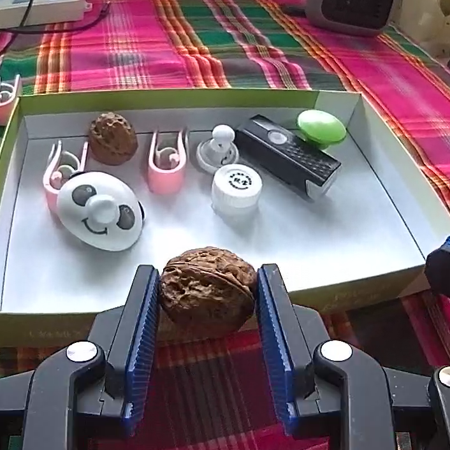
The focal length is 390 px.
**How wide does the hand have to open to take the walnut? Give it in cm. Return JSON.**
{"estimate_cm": 2.7}

